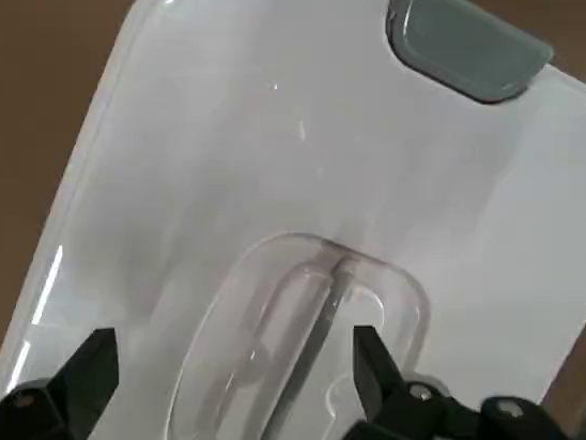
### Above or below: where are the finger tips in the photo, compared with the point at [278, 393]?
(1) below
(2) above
(2) above

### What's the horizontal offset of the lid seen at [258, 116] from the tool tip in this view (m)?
Right 0.007m

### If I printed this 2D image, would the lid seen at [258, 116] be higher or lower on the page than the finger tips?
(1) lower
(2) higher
(2) higher

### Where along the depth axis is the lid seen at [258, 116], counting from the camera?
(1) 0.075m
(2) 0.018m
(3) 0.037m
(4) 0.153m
(4) 0.153m

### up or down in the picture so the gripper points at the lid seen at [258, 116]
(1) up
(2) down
(1) up

